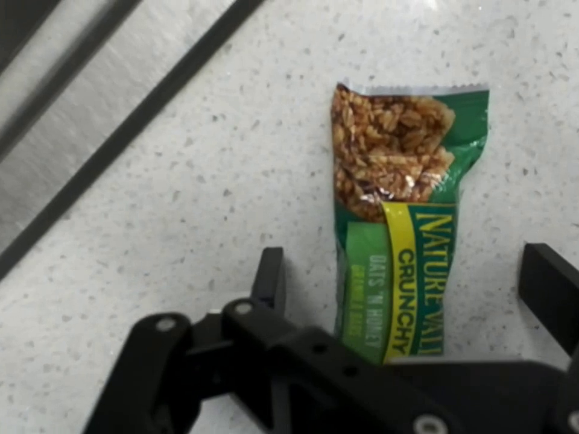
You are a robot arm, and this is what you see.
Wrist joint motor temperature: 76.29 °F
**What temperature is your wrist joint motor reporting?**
76.29 °F

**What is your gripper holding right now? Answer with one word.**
Nothing

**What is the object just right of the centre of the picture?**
A wrapped granola bar

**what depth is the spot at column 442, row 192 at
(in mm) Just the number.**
136

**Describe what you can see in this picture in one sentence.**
A Nature Valley Crunchy Oats 'n Honey granola bar in a green wrapper lies on a pale speckled surface between open black gripper fingers, with a metallic strip at the top left.

